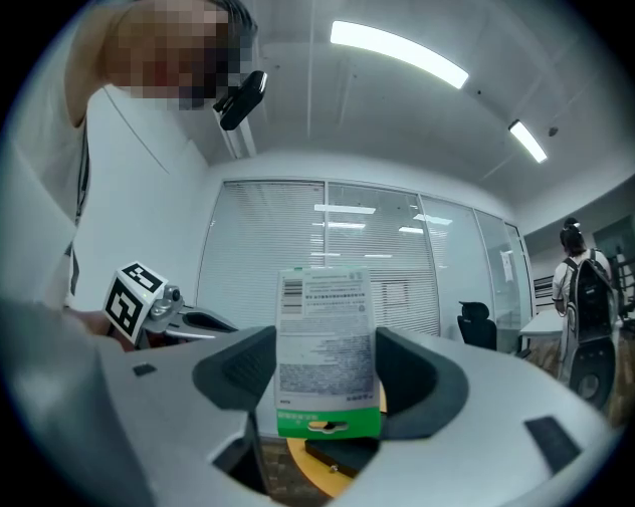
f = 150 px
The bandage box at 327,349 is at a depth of 4 in.
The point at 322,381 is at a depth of 3 in.
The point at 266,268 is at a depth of 47 in.
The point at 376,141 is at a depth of 67 in.
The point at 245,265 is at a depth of 46 in.
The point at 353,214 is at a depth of 54 in.
